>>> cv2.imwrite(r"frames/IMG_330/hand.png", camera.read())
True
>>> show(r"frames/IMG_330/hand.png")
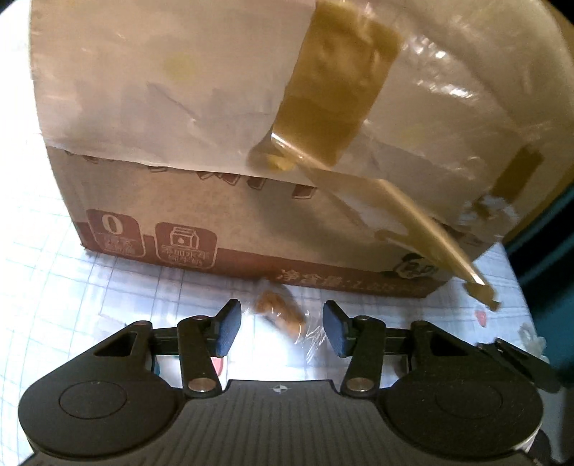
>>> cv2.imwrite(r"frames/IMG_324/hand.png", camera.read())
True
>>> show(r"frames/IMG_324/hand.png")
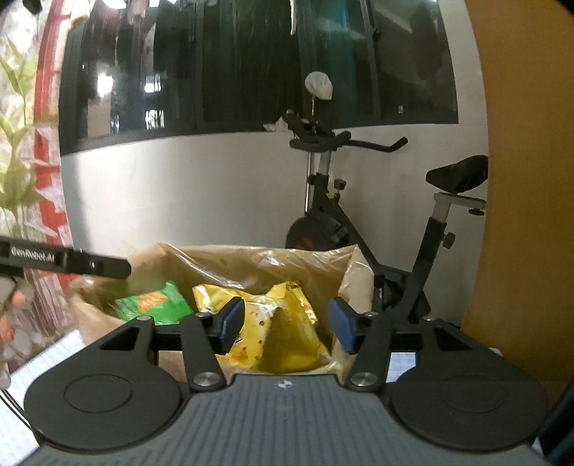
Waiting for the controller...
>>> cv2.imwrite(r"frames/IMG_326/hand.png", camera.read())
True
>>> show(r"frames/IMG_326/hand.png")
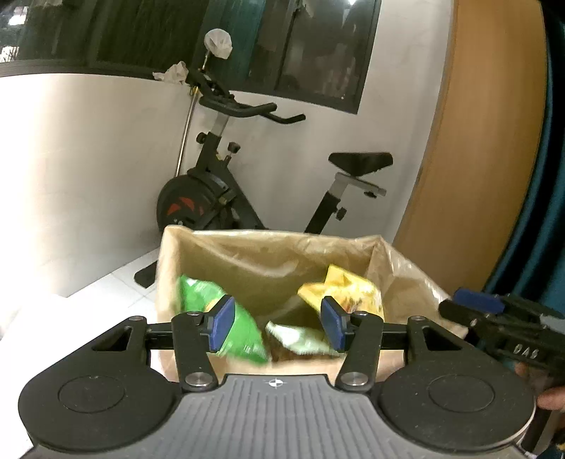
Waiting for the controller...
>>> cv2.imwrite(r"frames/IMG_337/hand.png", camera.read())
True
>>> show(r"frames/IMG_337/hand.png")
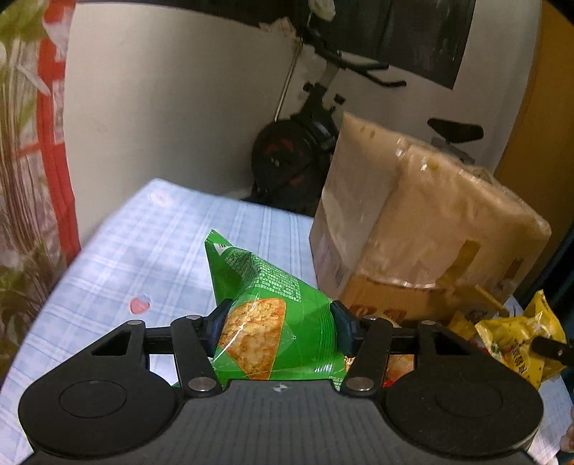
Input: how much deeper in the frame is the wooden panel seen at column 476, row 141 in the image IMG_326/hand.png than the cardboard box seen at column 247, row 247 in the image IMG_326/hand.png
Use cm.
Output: 16.0 cm.
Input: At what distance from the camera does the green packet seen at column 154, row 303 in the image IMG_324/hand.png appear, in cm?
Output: 30.5 cm.
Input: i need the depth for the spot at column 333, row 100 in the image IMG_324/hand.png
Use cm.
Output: 153.8 cm.
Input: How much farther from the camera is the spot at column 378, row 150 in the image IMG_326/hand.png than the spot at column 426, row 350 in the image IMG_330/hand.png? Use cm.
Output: 104.1 cm.
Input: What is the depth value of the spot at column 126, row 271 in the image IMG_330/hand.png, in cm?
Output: 15.6 cm.
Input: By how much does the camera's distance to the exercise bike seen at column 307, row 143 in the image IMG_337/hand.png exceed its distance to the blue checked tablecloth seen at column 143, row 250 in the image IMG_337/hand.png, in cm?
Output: 86.6 cm.
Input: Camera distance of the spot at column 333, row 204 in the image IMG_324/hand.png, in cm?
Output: 116.9 cm.
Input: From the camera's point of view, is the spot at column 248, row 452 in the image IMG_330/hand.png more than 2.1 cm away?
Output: Yes.
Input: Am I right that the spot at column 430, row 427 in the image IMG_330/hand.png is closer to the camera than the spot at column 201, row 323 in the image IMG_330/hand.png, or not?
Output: Yes.
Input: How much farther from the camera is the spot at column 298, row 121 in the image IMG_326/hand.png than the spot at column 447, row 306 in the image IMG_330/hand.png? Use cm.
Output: 97.3 cm.
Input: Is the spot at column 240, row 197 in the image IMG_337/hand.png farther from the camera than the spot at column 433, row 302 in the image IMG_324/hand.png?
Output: Yes.
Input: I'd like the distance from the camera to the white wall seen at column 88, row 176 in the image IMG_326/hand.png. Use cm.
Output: 90.1 cm.
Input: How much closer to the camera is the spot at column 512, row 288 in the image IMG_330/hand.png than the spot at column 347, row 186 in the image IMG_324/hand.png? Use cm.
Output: 115.9 cm.
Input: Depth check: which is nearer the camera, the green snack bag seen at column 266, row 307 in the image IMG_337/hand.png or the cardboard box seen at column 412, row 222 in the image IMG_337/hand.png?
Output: The green snack bag.
